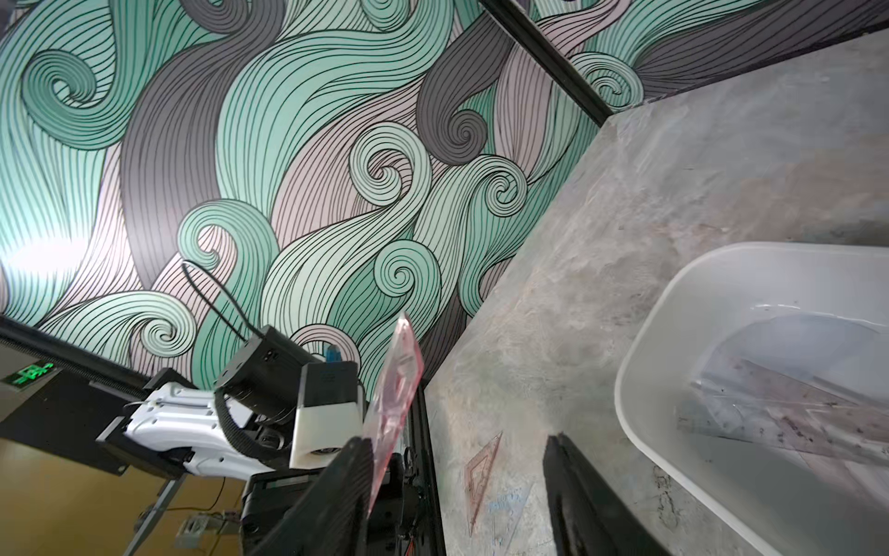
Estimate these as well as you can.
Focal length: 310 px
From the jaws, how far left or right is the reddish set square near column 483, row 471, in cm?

right 4.2

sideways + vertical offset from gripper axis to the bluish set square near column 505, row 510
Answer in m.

right 0.062 and down 0.317

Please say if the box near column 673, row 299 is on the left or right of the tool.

right

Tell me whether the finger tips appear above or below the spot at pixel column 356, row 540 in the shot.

above

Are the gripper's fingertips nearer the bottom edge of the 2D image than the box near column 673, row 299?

yes

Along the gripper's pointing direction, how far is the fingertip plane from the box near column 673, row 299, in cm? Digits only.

17.0

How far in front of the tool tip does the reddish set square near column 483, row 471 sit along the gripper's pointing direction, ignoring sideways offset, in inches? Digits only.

8.5

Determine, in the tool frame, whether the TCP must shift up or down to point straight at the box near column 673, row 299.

down

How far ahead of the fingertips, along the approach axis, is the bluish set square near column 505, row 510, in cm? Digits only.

15.6

